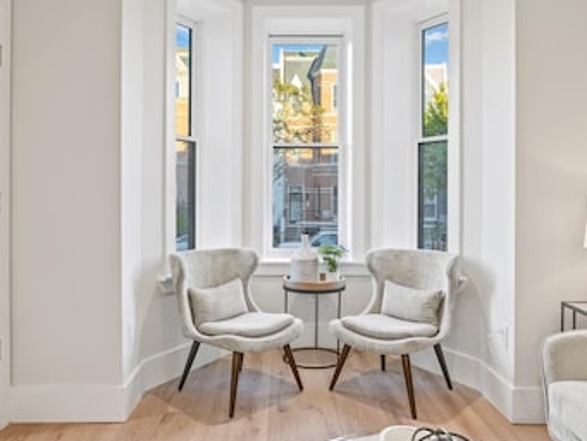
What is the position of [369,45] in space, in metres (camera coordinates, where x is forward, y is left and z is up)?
(4.18, -0.56, 1.31)

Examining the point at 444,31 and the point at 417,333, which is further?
the point at 444,31

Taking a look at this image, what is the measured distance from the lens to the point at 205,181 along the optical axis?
4091mm

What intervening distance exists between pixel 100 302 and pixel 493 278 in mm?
2197

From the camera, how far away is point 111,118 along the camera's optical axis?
2.82 meters

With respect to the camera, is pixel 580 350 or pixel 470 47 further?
pixel 470 47

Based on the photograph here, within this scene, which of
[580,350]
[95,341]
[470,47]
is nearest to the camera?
[580,350]

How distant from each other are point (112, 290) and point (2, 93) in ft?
3.75

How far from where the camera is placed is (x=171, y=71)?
136 inches

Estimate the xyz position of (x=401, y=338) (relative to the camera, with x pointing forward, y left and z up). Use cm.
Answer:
(318, -59, -65)

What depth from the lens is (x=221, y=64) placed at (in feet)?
13.4

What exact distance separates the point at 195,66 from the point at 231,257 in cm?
152

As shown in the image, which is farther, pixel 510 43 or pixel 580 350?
pixel 510 43

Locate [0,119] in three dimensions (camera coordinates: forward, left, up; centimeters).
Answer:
(269, 147, 51)

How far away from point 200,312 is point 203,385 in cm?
53

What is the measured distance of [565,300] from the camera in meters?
3.09

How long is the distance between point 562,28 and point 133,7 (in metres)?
2.31

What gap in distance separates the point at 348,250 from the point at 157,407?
6.05ft

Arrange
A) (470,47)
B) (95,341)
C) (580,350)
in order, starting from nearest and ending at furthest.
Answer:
(580,350), (95,341), (470,47)

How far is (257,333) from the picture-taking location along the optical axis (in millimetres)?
3180

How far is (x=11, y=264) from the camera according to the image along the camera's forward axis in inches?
110

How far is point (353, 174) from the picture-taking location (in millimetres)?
4234

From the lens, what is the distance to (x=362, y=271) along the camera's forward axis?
13.9ft
